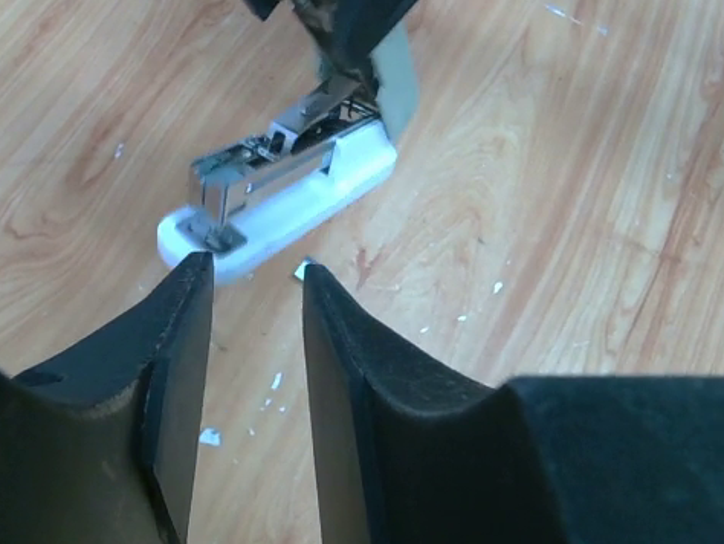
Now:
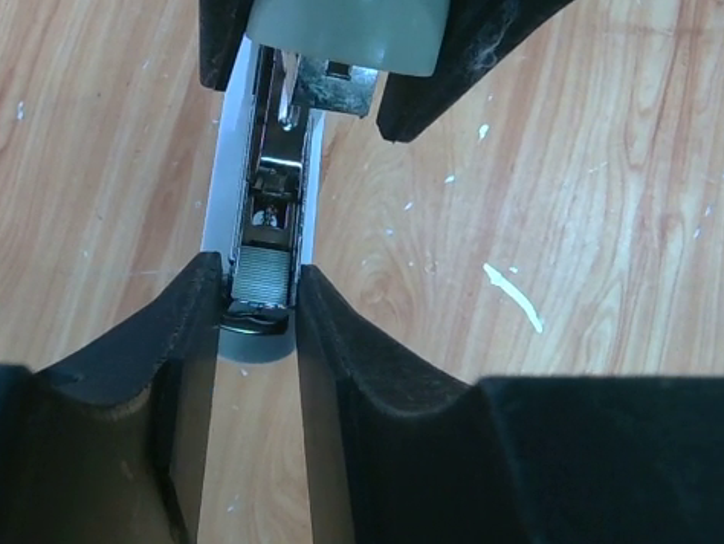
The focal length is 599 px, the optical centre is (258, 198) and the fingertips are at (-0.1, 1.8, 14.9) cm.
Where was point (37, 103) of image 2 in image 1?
[135, 149]
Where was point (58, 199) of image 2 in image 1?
[130, 235]
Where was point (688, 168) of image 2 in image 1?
[651, 364]
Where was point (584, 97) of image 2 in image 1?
[581, 284]
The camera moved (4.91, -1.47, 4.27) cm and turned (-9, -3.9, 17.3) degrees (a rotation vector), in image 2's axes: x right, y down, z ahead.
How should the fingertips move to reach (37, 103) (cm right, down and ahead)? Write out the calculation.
In image 1: (135, 149)
Lens distortion: small
Corrected for the turn = (135, 149) rotated by (9, 3.9, -17.3) degrees = (151, 88)
Disparity in x = 151 - 37 = 114 px
Pixels from centre = 151 - 258 = -107 px
Depth = (focal length · move right - pixels from centre · move ahead) / disparity = (599 · 4.91 - (-107) · 4.27) / 114 = (2941.09 - (-456.89)) / 114 = 3397.98 / 114 = 29.8 cm
Right of the camera = (x - centre x) · depth / focal length = (37 - 258) · 29.8 / 599 = -11.0 cm
Down from the camera = (y - centre y) · depth / focal length = (103 - 198) · 29.8 / 599 = -4.7 cm
Offset = (right, down, depth) - fingertips = (-11.0, -4.7, 29.8) - (-0.1, 1.8, 14.9) = (-10.9, -6.5, 14.9) cm
If I closed now, would that point be between the fingertips? no
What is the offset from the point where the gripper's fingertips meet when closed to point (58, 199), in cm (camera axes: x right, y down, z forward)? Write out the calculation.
In image 1: (130, 235)
Lens distortion: small
Corrected for the turn = (130, 235) rotated by (9, 3.9, -17.3) degrees = (174, 172)
Disparity in x = 174 - 58 = 116 px
Pixels from centre = 174 - 258 = -84 px
Depth = (focal length · move right - pixels from centre · move ahead) / disparity = (599 · 4.91 - (-84) · 4.27) / 116 = (2941.09 - (-358.68)) / 116 = 3299.77 / 116 = 28.4 cm
Right of the camera = (x - centre x) · depth / focal length = (58 - 258) · 28.4 / 599 = -9.5 cm
Down from the camera = (y - centre y) · depth / focal length = (199 - 198) · 28.4 / 599 = 0.0 cm
Offset = (right, down, depth) - fingertips = (-9.5, 0.0, 28.4) - (-0.1, 1.8, 14.9) = (-9.4, -1.8, 13.5) cm
If I closed now, would that point be between the fingertips? no
